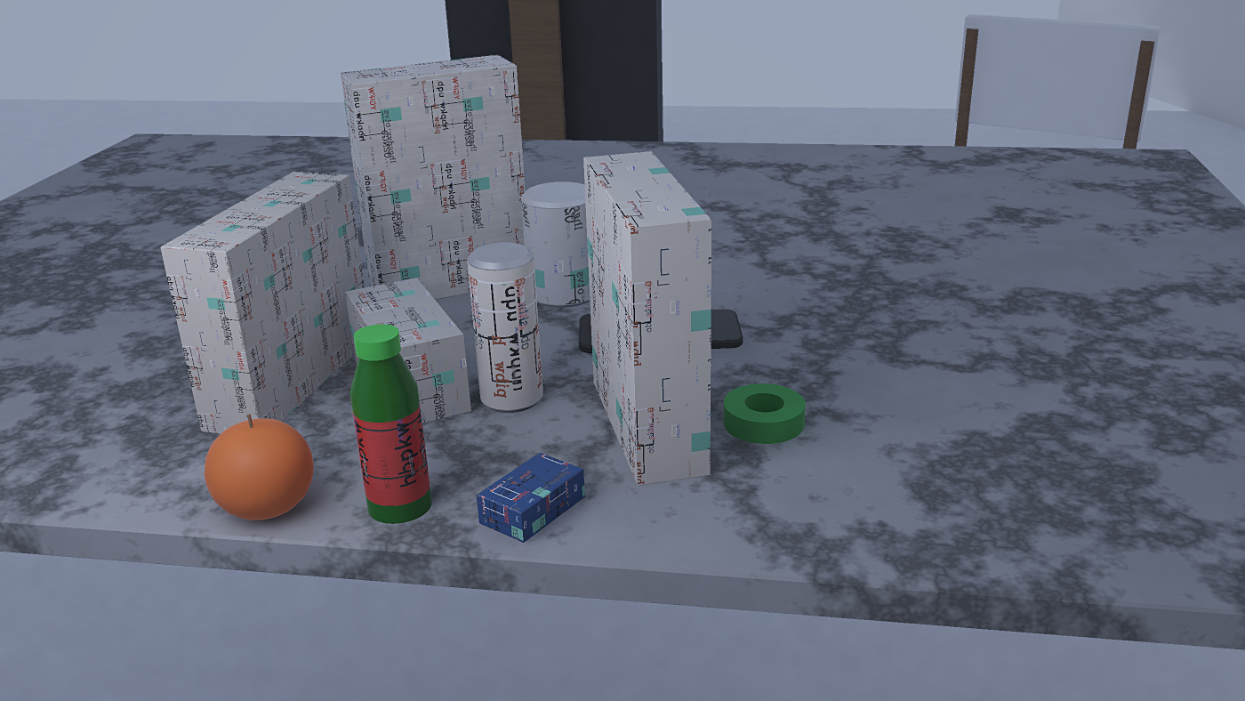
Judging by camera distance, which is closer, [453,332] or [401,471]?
[401,471]

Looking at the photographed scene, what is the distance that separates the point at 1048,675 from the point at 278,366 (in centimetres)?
146.5

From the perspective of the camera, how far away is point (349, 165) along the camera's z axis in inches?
63.08

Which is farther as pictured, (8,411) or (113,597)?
(113,597)

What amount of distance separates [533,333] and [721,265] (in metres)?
0.361

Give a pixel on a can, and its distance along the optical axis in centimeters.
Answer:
(506, 326), 90.1 centimeters

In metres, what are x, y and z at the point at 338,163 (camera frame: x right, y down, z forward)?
(-0.407, -0.268, 1.616)

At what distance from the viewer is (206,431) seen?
0.924 m

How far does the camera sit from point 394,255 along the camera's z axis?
1.122m

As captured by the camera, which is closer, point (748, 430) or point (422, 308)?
point (748, 430)

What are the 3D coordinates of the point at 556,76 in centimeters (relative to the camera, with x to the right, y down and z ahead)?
(-20.7, -85.6, 352.2)

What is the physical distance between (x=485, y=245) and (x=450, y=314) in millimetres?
224

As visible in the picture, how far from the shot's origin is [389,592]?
2.119m

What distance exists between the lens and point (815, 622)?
6.589 feet

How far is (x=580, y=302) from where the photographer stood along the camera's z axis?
3.708 ft

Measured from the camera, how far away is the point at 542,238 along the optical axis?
3.608 ft

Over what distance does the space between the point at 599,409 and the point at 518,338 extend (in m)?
0.094

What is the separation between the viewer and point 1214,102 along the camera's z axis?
4.895m
